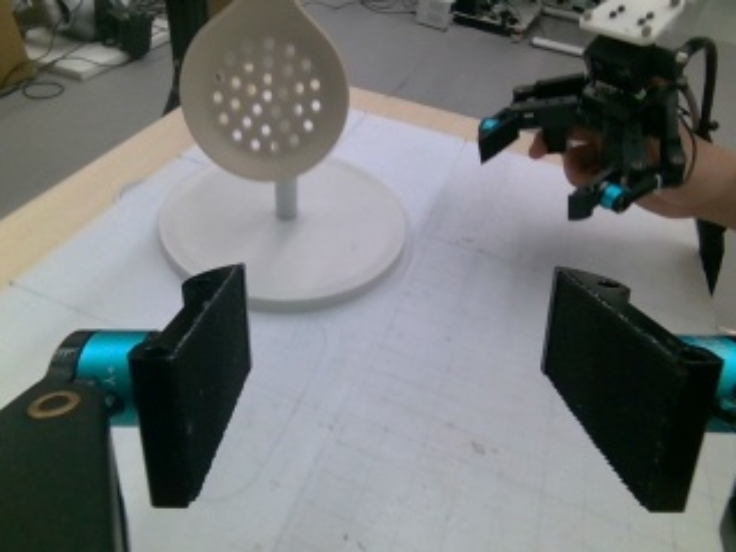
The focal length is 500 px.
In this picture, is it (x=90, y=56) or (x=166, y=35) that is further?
(x=166, y=35)

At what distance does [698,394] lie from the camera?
0.069 m

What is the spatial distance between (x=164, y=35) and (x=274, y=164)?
232.0cm

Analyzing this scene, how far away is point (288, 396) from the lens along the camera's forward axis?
312 mm

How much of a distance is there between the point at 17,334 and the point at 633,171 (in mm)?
412

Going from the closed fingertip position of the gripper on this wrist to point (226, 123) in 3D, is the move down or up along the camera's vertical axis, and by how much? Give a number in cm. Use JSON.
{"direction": "up", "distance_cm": 10.2}

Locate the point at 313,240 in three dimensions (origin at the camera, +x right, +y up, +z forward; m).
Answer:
(-0.045, 0.029, 0.407)

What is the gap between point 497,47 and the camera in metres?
2.724

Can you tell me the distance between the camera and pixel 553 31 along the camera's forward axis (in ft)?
9.804

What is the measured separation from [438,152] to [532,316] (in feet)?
0.792

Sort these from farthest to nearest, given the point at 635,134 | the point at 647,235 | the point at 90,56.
the point at 90,56 → the point at 647,235 → the point at 635,134

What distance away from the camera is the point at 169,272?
377 millimetres

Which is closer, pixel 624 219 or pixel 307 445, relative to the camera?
pixel 307 445

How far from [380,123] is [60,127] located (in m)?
1.521

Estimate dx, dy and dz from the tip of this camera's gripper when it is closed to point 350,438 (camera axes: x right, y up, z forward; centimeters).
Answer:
(-1.6, -8.9, 18.4)

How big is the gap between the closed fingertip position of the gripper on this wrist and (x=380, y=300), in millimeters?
270

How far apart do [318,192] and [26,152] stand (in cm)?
150.3

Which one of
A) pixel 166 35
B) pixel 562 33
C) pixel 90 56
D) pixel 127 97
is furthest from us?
pixel 562 33

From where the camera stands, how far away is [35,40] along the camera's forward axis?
6.581 ft

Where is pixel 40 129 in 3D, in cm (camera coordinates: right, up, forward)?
(-109.7, 48.9, 161.9)

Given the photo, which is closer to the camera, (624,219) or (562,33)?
(624,219)

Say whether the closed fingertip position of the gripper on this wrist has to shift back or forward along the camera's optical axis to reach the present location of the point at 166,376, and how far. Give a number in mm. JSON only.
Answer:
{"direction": "back", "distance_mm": 46}

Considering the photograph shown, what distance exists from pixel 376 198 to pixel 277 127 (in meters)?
0.163

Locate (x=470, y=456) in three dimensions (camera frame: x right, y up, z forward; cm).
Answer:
(6.1, -10.8, 29.9)

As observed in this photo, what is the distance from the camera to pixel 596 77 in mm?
361

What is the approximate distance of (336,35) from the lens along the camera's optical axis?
8.408 feet

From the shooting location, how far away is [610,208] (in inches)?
12.58
